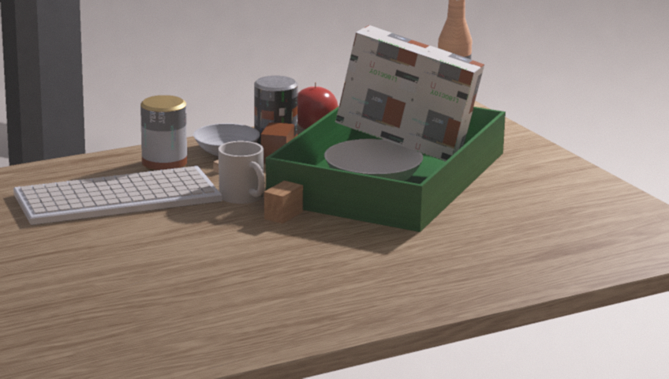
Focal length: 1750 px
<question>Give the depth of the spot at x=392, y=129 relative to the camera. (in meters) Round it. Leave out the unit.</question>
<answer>2.8</answer>
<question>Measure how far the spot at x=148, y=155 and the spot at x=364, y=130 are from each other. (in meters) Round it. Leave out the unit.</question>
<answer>0.4</answer>
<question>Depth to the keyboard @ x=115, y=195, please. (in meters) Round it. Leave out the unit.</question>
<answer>2.7</answer>
